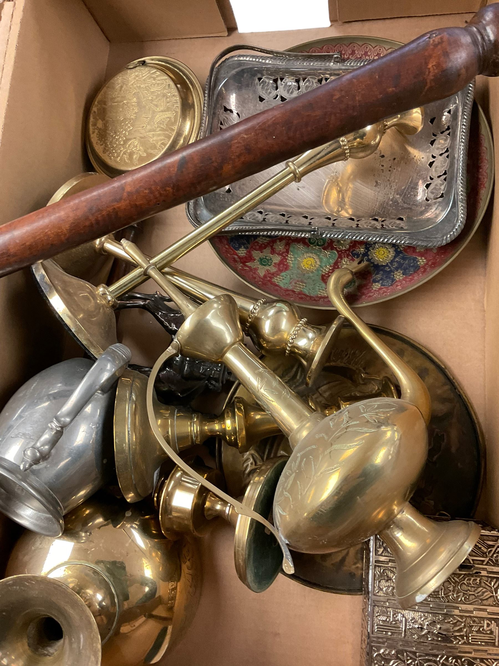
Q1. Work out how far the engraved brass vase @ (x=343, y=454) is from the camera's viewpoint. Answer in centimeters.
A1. About 44.1 cm

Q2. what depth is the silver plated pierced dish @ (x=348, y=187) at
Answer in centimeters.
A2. About 64.2 cm

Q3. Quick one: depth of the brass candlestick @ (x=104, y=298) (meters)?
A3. About 0.580 m

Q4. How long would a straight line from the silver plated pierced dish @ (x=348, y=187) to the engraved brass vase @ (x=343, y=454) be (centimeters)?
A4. About 29.0 cm

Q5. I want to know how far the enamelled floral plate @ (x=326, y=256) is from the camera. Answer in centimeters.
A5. About 62.7 cm

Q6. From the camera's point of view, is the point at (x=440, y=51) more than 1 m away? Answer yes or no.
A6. No

